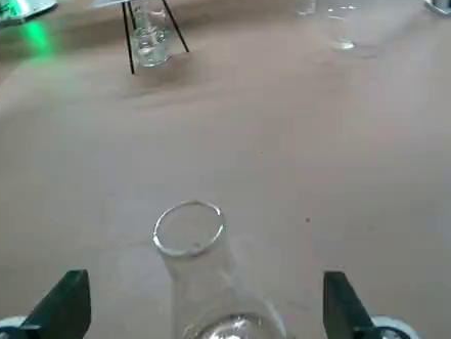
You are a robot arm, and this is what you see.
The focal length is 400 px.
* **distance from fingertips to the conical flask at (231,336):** 7 in
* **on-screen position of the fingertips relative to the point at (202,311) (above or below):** above
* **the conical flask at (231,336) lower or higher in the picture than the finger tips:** lower
